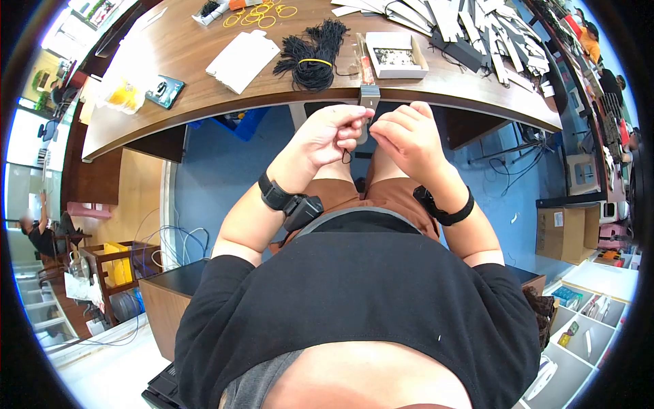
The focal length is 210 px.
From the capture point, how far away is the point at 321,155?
0.963 ft

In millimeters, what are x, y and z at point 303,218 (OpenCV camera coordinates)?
(-34, 30, 312)

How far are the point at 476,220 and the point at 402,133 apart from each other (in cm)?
19.8

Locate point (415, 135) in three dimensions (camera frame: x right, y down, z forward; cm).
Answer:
(10.9, -7.7, 23.3)

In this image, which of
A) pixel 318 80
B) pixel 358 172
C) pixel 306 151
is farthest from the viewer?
pixel 358 172

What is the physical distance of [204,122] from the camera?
1.014 metres

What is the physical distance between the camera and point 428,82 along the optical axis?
1.086ft

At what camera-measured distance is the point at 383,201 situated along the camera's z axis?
495mm

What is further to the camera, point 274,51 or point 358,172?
point 358,172

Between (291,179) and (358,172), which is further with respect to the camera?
(358,172)

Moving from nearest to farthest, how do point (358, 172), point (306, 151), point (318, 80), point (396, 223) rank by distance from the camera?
point (306, 151) < point (318, 80) < point (396, 223) < point (358, 172)

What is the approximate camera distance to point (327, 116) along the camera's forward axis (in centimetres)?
27.5

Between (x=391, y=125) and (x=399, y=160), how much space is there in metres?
0.050

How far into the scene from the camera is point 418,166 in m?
0.246

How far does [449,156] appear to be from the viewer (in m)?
1.123

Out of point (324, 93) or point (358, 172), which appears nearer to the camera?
point (324, 93)

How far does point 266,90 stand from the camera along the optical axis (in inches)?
13.58

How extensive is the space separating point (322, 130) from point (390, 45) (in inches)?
9.97

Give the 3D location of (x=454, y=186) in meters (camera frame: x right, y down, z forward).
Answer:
(0.188, -0.016, 0.267)

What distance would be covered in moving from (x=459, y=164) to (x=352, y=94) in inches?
42.13

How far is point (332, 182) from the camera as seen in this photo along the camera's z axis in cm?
51.8

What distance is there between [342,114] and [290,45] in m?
0.221

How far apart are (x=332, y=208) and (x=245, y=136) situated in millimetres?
820
